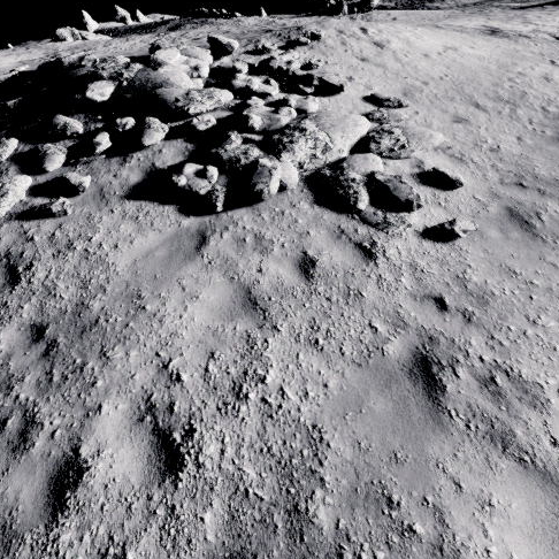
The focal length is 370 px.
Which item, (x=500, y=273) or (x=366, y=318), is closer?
(x=366, y=318)

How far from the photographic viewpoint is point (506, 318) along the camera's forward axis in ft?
17.2

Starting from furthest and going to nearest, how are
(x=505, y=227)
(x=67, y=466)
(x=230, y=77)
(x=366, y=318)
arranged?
(x=230, y=77) > (x=505, y=227) > (x=366, y=318) > (x=67, y=466)

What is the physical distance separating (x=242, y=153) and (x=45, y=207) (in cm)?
396

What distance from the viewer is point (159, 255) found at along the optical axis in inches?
244

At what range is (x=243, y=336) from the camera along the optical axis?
5.05 meters

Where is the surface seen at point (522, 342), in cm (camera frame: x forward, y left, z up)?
(493, -317, -81)

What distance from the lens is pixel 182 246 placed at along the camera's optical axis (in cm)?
632

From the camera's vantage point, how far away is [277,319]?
527cm

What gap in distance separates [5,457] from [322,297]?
432cm

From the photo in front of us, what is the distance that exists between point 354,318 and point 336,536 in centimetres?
266

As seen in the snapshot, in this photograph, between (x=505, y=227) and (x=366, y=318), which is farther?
(x=505, y=227)

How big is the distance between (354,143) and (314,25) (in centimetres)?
1080

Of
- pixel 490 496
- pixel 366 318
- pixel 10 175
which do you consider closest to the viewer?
pixel 490 496

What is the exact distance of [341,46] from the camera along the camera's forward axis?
540 inches

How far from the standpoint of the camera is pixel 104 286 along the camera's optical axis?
5792 millimetres

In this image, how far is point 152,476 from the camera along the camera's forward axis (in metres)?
3.82

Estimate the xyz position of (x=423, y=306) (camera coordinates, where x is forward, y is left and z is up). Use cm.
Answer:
(545, -210, -39)

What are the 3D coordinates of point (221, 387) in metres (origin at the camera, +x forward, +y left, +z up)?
(4.53, 0.72, -1.31)

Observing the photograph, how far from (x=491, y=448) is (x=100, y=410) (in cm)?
431

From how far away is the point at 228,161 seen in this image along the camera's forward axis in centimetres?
755

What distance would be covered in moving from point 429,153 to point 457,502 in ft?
23.9

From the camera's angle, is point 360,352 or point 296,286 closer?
point 360,352
